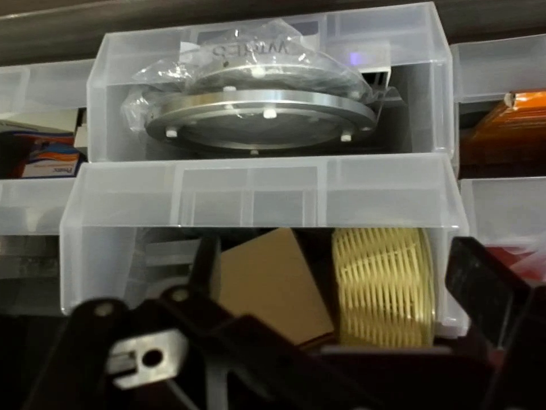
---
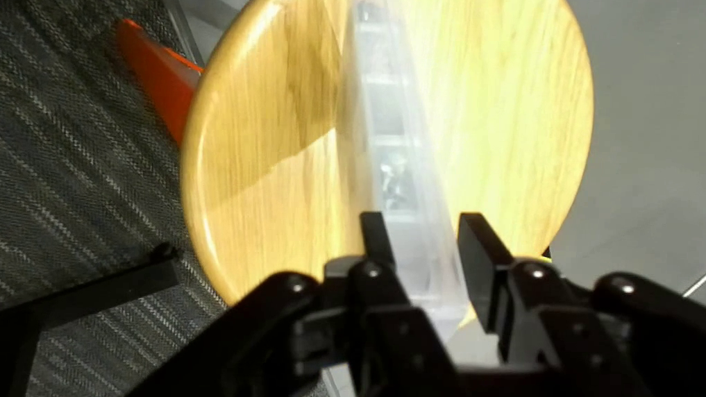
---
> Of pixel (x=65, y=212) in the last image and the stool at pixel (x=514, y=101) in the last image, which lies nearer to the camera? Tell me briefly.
The nearer one is the stool at pixel (x=514, y=101) in the last image.
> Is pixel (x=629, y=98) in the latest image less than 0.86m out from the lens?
No.
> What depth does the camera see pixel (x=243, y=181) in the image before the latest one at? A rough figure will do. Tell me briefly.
About 0.29m from the camera.
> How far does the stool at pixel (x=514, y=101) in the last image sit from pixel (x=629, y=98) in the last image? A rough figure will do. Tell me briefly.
Somewhere around 1.17m.
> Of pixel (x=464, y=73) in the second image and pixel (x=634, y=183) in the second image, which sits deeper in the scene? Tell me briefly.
I think pixel (x=634, y=183) in the second image.
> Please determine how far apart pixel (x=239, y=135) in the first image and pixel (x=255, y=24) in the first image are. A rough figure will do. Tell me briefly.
Approximately 0.09m.
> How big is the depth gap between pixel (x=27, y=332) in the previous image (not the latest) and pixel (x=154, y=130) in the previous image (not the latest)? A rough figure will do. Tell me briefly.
0.29m farther.
